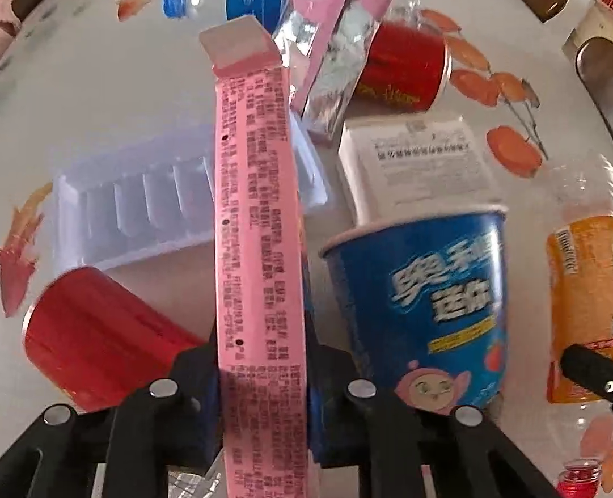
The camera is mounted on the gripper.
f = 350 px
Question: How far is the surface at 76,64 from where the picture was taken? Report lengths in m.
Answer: 0.286 m

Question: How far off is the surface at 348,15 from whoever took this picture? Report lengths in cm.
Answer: 19.1 cm

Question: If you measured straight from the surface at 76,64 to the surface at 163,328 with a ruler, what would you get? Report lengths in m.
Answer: 0.339 m

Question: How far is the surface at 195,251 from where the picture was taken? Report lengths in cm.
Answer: 21.4 cm

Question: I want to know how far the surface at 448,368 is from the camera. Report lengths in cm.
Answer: 12.3 cm

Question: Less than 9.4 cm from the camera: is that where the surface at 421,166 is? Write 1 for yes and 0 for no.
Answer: 0

